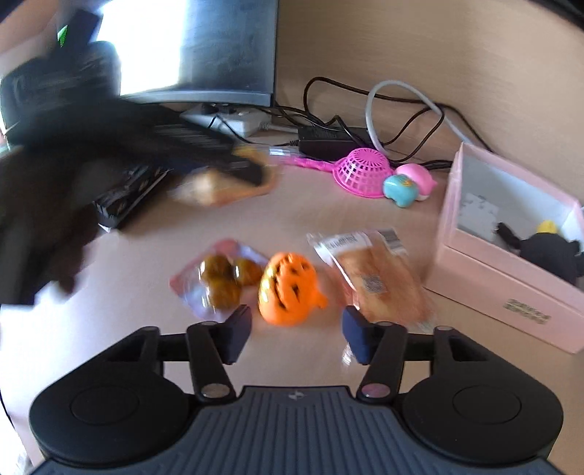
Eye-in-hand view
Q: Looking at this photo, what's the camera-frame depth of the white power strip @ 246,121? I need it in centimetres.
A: 42.3 centimetres
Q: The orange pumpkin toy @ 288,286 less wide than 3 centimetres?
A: no
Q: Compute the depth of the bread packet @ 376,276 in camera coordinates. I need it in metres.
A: 0.188 metres
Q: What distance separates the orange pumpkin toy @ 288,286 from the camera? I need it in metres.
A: 0.192 metres
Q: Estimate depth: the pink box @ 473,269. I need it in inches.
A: 7.0 inches
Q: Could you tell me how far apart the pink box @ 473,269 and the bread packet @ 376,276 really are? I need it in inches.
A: 3.2 inches
